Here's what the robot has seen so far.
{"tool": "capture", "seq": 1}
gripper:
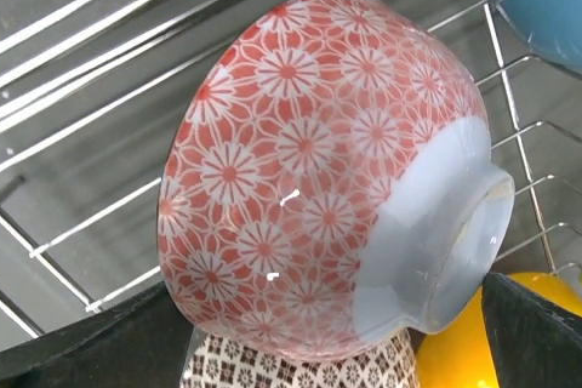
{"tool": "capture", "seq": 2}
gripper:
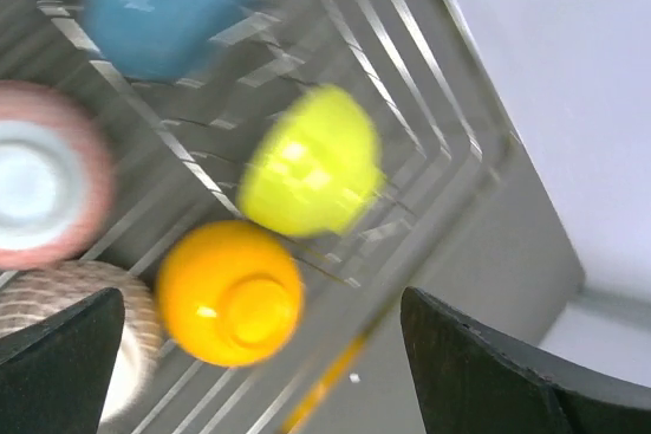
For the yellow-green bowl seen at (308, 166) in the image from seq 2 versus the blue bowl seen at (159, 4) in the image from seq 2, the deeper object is the yellow-green bowl.
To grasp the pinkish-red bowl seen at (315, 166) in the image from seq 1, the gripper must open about 8.9 centimeters.
